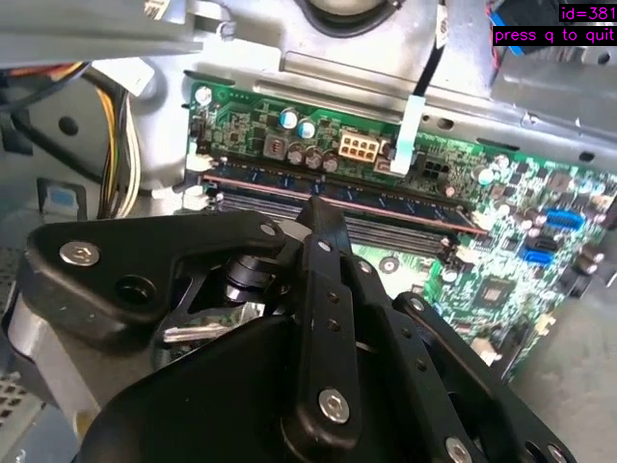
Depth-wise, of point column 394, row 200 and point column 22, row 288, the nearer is point column 22, row 288.
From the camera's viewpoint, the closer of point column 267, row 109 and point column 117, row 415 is point column 117, row 415.
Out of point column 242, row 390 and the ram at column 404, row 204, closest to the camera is point column 242, row 390.
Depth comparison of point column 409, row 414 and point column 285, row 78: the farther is point column 285, row 78.
